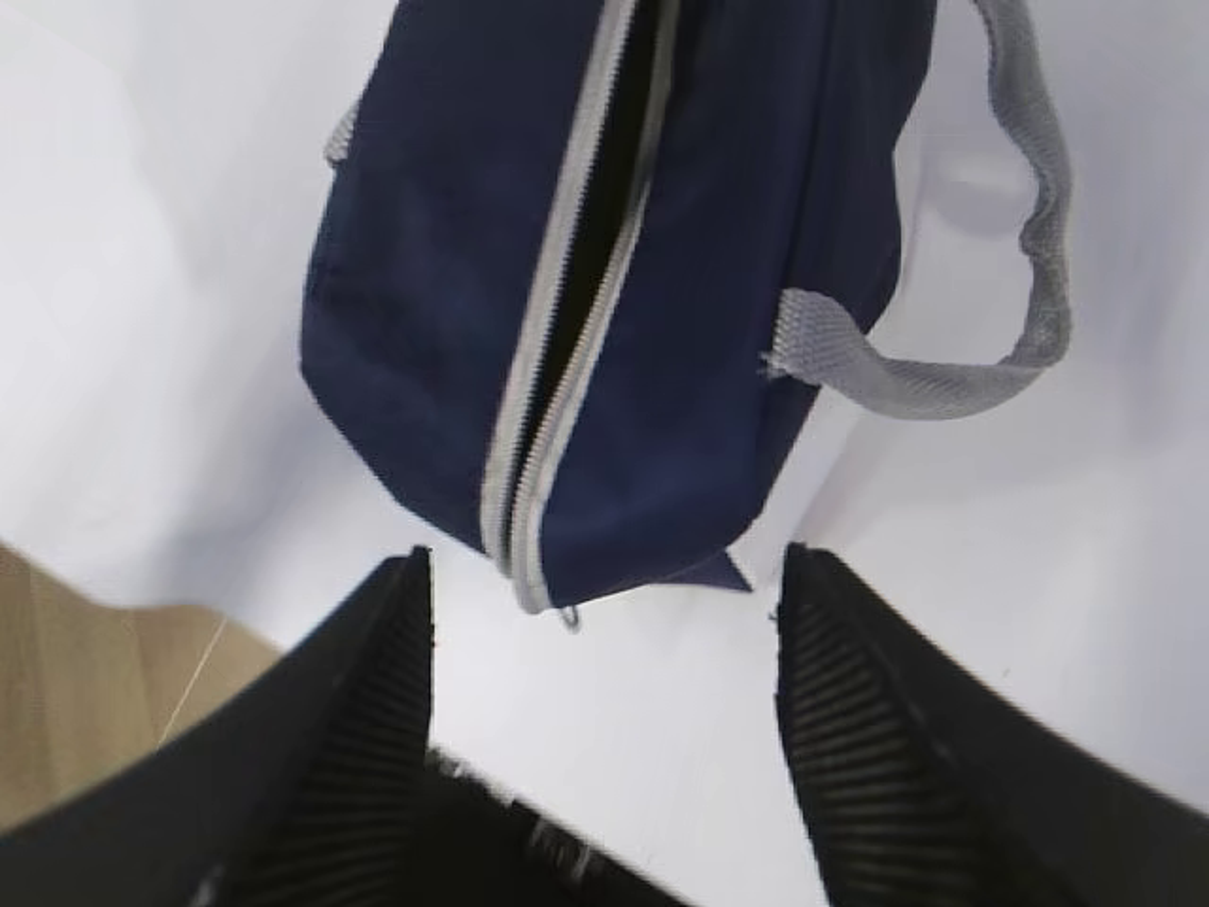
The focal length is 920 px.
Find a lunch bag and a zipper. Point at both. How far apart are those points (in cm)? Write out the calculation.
Lunch bag: at (607, 250), depth ≈ 22.3 cm
Zipper: at (597, 208), depth ≈ 22.4 cm
Offset in the image plane ≈ 1.0 cm
Depth offset = 22.4 - 22.3 = 0.1 cm
Total distance = sqrt(offset in the image plane^2 + depth offset^2) = sqrt(1.0^2 + 0.1^2) = 1.0 cm
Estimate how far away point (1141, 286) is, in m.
0.37
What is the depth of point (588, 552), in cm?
22.6
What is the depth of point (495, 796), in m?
0.39
